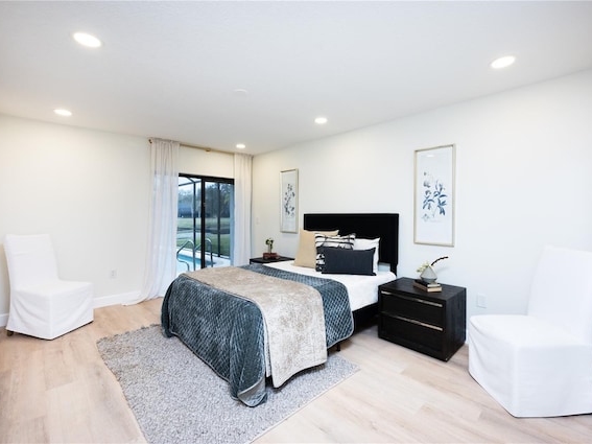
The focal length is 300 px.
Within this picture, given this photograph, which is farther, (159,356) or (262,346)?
(159,356)

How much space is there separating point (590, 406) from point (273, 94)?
333 centimetres

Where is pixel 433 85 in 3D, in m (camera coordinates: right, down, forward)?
(1.21, -1.20, 2.59)

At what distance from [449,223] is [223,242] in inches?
151

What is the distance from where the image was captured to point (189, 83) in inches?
103

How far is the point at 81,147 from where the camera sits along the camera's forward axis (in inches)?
157

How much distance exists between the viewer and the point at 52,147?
12.5 ft

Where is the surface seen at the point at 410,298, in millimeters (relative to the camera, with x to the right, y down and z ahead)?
(1070, 708, 2739)

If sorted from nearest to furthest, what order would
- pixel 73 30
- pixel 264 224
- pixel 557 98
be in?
1. pixel 73 30
2. pixel 557 98
3. pixel 264 224

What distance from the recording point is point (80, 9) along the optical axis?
1.71 m

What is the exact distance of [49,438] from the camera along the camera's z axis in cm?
173

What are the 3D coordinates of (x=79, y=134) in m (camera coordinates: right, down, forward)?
(-2.82, -1.15, 3.98)

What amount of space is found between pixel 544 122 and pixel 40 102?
475 centimetres

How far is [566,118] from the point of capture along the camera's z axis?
7.77ft

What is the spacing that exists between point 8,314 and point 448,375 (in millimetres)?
4563

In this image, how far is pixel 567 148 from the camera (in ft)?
7.74

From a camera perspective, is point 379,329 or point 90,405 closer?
point 90,405

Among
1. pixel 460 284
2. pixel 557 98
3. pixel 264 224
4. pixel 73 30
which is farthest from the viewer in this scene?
pixel 264 224

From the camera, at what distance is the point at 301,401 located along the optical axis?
203 centimetres

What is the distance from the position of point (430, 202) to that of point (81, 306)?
401 centimetres

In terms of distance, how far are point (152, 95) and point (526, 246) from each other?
145 inches

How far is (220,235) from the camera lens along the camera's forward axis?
5477 millimetres

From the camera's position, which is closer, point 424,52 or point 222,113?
point 424,52
